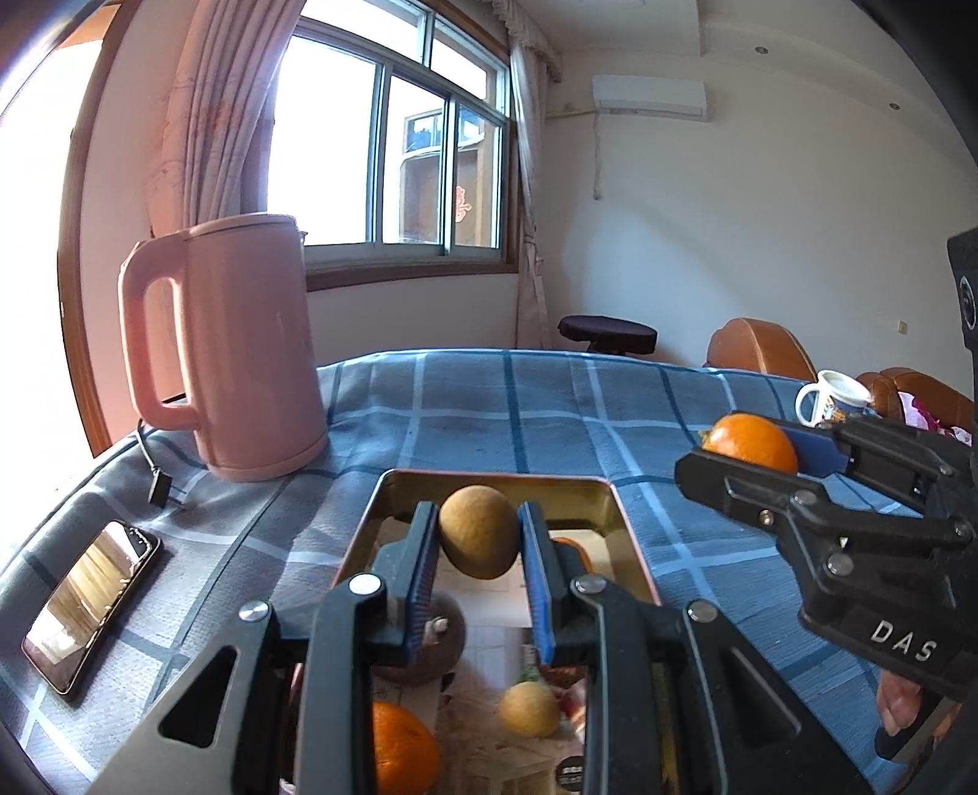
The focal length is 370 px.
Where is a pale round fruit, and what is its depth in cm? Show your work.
Position in the image: (480, 525)
Opposite edges: (476, 485), (484, 579)
Span in the image = √((484 − 476)² + (579 − 485)²) = 94 px
Physical span ≈ 2.9 cm
Depth = focal length × physical span ÷ span in the image = 370 × 2.9 ÷ 94 = 11.4 cm
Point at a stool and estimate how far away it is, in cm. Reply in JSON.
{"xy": [609, 335], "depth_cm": 197.0}
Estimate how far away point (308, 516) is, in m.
0.253
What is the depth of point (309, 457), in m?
0.324
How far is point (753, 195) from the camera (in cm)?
159.0
